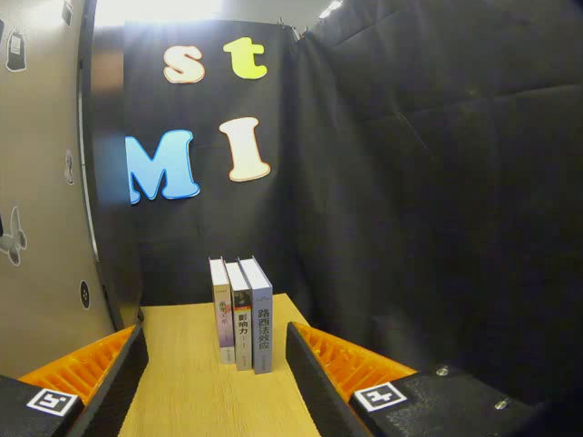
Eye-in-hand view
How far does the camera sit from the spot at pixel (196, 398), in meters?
~0.417 m

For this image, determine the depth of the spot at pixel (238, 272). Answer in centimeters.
~52.3 cm

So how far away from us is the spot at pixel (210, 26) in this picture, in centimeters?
~106.2 cm

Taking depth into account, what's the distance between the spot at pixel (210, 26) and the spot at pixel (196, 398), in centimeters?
~155.6 cm

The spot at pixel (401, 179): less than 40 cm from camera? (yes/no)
no

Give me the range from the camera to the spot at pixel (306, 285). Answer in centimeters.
~106.9 cm

